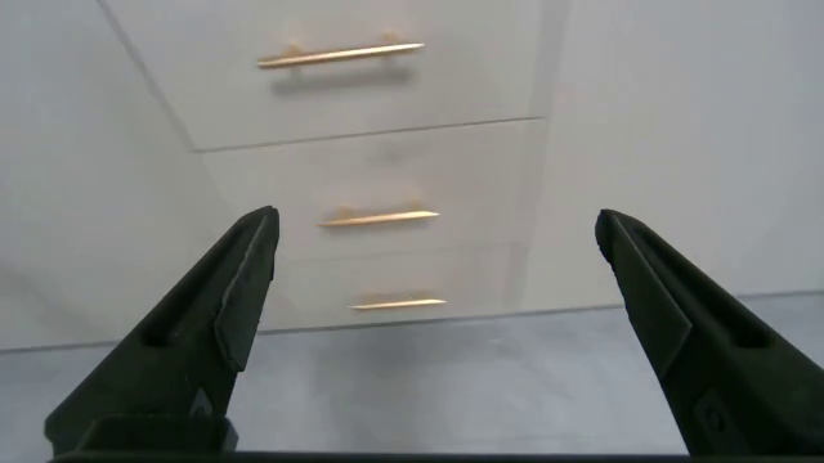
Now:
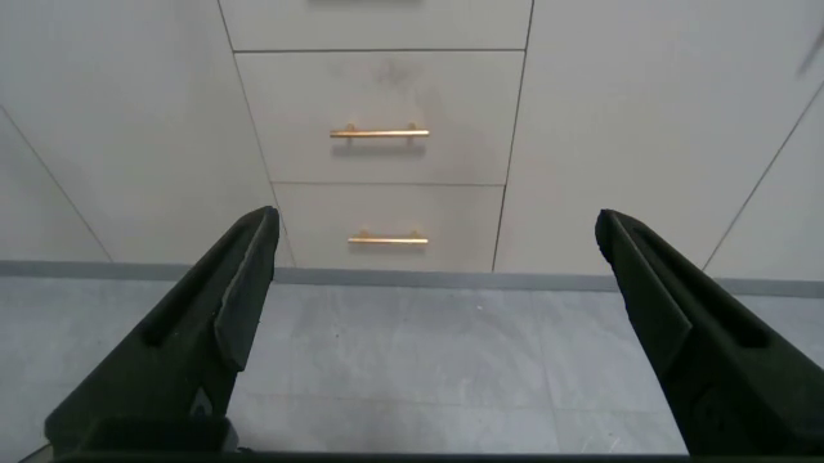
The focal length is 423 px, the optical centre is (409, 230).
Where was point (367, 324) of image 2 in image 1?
[383, 384]
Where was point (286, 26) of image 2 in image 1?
[256, 125]
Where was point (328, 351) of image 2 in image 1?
[347, 420]
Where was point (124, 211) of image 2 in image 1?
[108, 300]
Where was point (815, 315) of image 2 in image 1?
out of view
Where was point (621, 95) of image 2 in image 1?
[645, 151]
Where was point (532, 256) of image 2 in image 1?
[548, 295]
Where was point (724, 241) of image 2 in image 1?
[750, 260]
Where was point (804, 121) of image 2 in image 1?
out of view
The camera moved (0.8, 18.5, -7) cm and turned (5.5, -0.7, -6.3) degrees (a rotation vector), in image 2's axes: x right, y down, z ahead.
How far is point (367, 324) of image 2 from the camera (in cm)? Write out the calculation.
Match in image 1: (383, 384)
Lens distortion: small
Without the rotation = (383, 384) rotated by (-5.5, 0.7, 6.3) degrees = (368, 428)
Disparity in y = 428 - 324 = 104 px
Pixels from centre = 428 - 230 = 198 px
Depth = (focal length × move down - pixels from centre × move ahead) / disparity = (423 × 18.5 - 198 × (-7)) / 104 = (7825.5 - (-1386)) / 104 = 9211.5 / 104 = 88.6 cm
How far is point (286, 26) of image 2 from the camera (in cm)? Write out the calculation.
Match in image 1: (256, 125)
Lens distortion: small
Without the rotation = (256, 125) rotated by (-5.5, 0.7, 6.3) degrees = (275, 152)
Disparity in y = 152 - 26 = 126 px
Pixels from centre = 152 - 230 = -78 px
Depth = (focal length × move down - pixels from centre × move ahead) / disparity = (423 × 18.5 - (-78) × (-7)) / 126 = (7825.5 - 546) / 126 = 7279.5 / 126 = 57.8 cm
